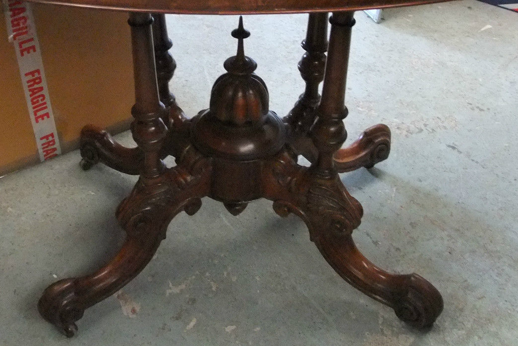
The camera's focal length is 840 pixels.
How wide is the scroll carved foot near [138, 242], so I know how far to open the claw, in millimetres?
Approx. 113 millimetres.
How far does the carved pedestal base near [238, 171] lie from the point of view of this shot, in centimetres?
Approx. 170.5 centimetres.
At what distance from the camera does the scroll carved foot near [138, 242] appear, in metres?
Approx. 1.662 metres.
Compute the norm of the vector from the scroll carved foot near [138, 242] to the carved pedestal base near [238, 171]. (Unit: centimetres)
Approx. 24.2 centimetres.
